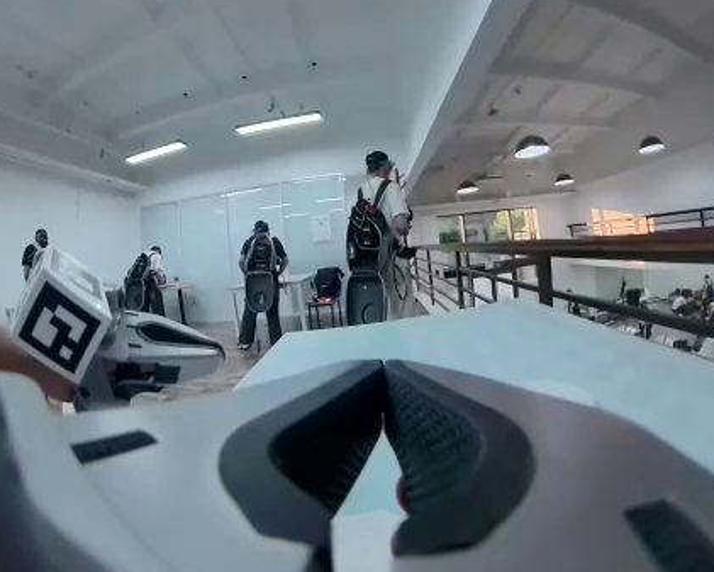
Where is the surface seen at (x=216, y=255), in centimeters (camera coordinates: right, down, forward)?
(-262.6, -48.7, 448.8)

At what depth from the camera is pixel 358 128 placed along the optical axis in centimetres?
401.0

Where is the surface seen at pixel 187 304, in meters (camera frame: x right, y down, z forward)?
(-3.244, 0.460, 4.572)

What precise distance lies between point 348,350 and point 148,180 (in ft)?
20.286

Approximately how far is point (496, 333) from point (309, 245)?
3.922 metres

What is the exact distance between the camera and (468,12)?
82.1 cm

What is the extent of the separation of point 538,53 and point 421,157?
8.173 feet

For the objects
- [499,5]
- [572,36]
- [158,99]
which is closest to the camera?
[499,5]

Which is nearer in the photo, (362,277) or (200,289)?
(362,277)

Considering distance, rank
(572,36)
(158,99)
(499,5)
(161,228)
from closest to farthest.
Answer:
(499,5) < (572,36) < (158,99) < (161,228)

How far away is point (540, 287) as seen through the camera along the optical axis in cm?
100.3

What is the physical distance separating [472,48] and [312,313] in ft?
11.828

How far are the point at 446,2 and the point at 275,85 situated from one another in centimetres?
284.3

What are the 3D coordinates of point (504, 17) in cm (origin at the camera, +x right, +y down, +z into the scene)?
(70.8, -127.4, 69.0)

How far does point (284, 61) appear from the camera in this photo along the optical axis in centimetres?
261.0

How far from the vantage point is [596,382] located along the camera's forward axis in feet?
1.212

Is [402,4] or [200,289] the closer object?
[402,4]

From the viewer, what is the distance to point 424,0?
4.249 ft

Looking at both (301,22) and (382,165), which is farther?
(301,22)

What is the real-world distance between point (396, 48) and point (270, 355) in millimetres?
3758

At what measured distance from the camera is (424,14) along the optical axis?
1397 mm

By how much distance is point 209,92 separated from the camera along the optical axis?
118.73 inches

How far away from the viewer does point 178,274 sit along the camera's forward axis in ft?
14.945
